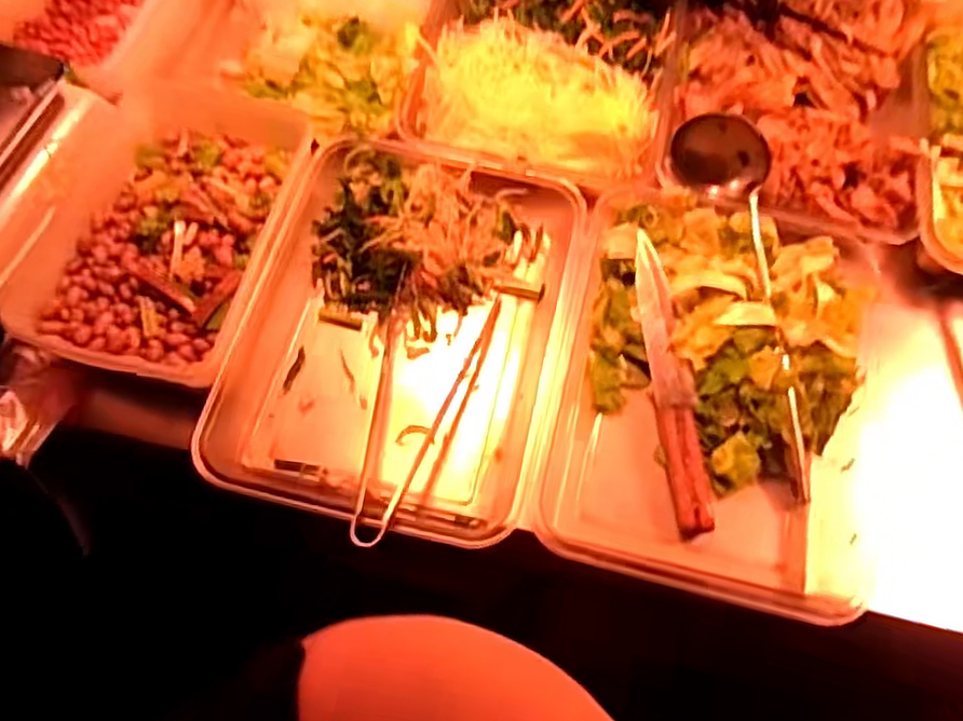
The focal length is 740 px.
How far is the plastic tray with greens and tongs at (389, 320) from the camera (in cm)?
66.5
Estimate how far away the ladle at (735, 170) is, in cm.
64.9
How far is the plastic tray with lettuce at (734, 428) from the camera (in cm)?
64.4
